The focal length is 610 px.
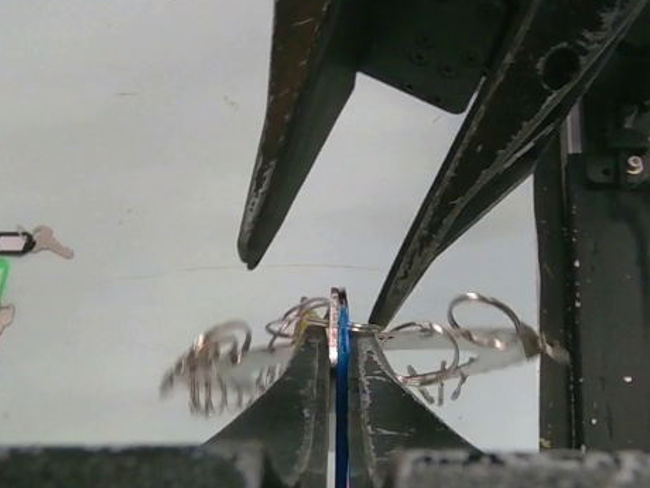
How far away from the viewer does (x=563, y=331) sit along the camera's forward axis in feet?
1.40

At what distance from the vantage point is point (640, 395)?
39.2 cm

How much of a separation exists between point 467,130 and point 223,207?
40.3cm

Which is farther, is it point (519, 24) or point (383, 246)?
point (383, 246)

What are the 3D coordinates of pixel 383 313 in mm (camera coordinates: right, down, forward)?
(16, 19, 162)

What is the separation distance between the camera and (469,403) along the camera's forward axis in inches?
16.32

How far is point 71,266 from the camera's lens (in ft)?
1.74

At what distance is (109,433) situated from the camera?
0.45m

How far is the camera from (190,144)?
569 mm

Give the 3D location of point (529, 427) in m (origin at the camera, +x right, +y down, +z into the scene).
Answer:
(0.138, 0.124, 0.400)

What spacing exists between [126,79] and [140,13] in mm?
93

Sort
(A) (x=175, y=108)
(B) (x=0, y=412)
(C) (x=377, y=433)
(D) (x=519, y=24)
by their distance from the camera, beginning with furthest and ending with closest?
(A) (x=175, y=108), (B) (x=0, y=412), (D) (x=519, y=24), (C) (x=377, y=433)

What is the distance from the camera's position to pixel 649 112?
478 millimetres

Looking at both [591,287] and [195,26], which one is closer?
[591,287]

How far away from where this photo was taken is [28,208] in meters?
0.57

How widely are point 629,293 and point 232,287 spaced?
0.30 metres

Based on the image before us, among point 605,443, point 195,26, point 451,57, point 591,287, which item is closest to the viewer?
point 451,57

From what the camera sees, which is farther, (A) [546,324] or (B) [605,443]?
(A) [546,324]

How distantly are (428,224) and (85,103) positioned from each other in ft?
1.82

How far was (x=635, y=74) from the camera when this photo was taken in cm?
44.9

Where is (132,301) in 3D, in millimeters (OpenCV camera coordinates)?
(-158, 48, 504)

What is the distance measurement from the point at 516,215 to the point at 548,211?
0.03 m

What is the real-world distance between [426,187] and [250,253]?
13.86 inches
